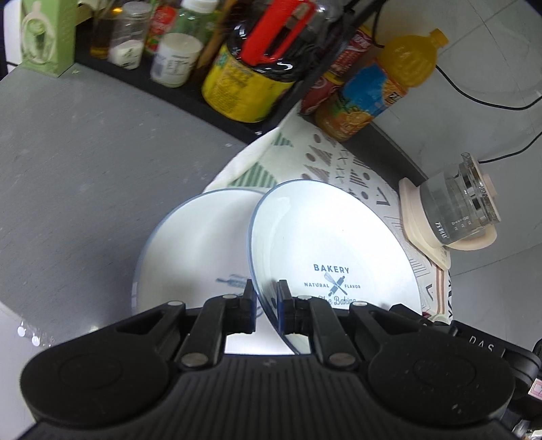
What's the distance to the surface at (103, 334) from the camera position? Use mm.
Estimated at 62 millimeters.
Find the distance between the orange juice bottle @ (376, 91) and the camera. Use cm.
Estimated at 31.1 centimeters.
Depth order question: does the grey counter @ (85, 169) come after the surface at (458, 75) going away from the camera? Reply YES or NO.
NO.
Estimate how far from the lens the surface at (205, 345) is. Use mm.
Roughly 66 millimeters.
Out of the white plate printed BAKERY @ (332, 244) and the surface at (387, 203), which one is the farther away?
The farther one is the surface at (387, 203).
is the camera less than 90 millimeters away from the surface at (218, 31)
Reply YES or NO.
NO.
